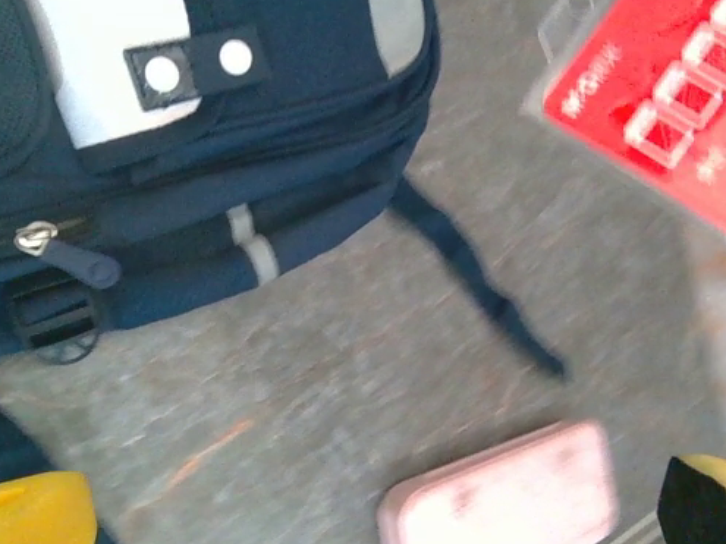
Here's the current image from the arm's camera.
(1) How much farther into the scene does the pink flat case @ (499, 521) lie than the point at (386, 178)?
Options: 30 millimeters | 52 millimeters
Solution: 52 millimeters
(2) Say how much deeper the point at (255, 389) sits than the point at (277, 150).
Options: 26 millimeters | 47 millimeters
Solution: 47 millimeters
(3) What's the spatial distance between the pink flat case @ (499, 521) and the point at (277, 150)?
Options: 128 millimeters | 276 millimeters | 60 millimeters
Solution: 276 millimeters
(4) Depth check: is the point at (269, 147) in front of the point at (49, 511) from the camera's point of view?
Options: Yes | No
Solution: No
(5) Depth of the point at (660, 541) from the viewer?
Options: 1303 millimeters | 827 millimeters | 525 millimeters | 333 millimeters
Solution: 525 millimeters
(6) How far back from the lens is the point at (638, 408)?
Options: 351 millimeters | 231 millimeters | 534 millimeters | 812 millimeters
Solution: 534 millimeters
